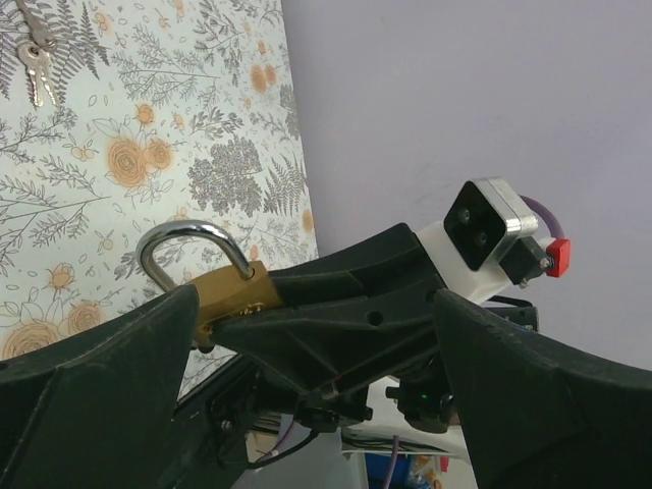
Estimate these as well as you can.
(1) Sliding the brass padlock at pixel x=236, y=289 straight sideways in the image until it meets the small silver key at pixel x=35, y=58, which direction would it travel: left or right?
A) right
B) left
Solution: B
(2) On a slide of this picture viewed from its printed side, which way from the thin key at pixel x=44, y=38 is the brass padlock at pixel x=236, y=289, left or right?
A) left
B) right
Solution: B
